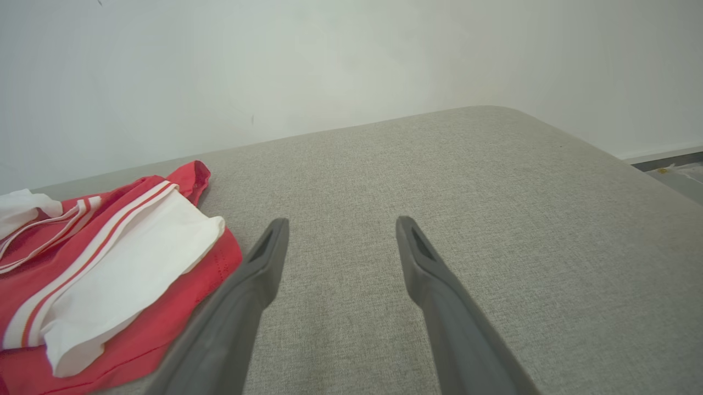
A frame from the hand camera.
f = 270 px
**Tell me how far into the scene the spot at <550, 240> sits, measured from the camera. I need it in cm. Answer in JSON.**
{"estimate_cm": 19.0}

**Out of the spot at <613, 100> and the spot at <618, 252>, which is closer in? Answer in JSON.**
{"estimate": "spot at <618, 252>"}

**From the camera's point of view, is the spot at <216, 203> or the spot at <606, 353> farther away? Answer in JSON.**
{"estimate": "spot at <216, 203>"}

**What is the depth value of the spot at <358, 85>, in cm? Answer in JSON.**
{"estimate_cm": 54.6}

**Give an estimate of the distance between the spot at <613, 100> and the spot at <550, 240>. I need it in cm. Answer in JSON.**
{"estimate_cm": 70.3}

